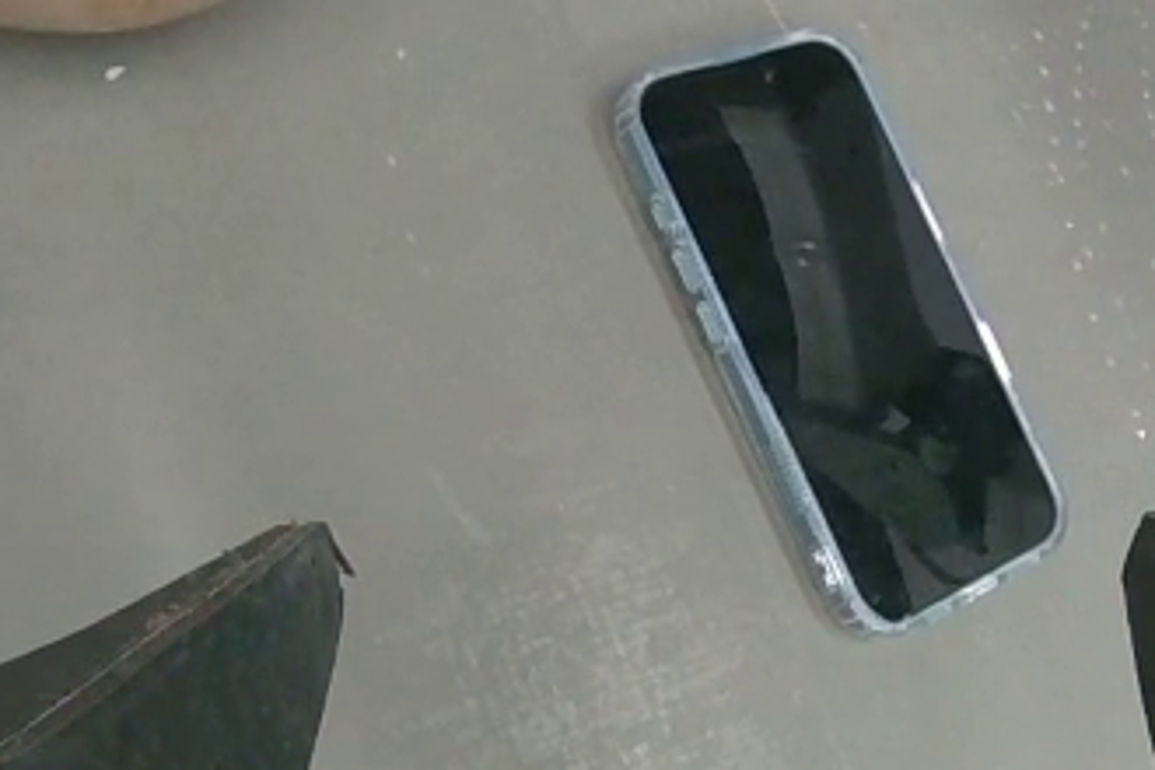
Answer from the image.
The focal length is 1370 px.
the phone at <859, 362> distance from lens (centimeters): 34
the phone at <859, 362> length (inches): 6
